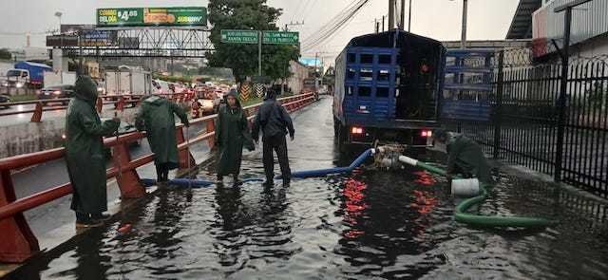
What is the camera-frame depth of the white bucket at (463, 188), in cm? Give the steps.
Edge pixels: (450, 187), (480, 187)
True size across the line of sight ~ 43.0 cm
Size in the image = 480 - 450 = 30 px
Focal length ~ 600 px
Depth = focal length * true size / size in the image = 600 * 43.0 / 30 = 860.0 cm
